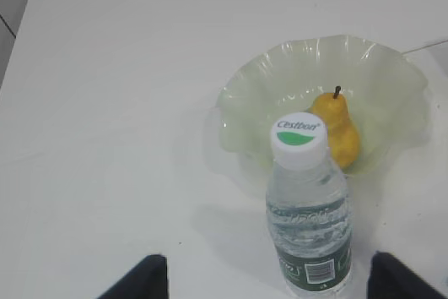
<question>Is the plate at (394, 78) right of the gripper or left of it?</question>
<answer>The plate at (394, 78)? right.</answer>
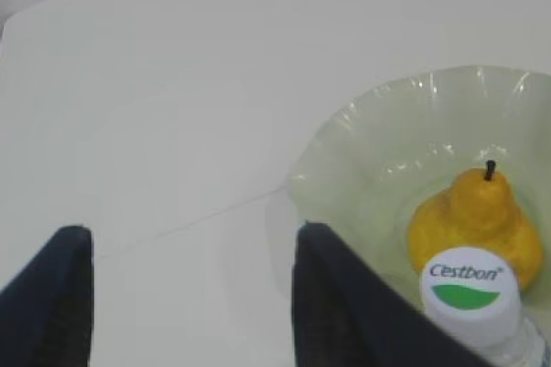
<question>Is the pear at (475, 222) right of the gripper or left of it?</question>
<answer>The pear at (475, 222)? right.</answer>
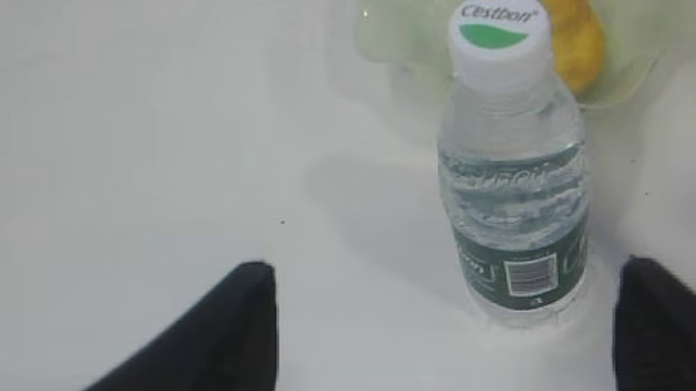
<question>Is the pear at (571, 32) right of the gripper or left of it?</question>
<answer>The pear at (571, 32)? right.</answer>
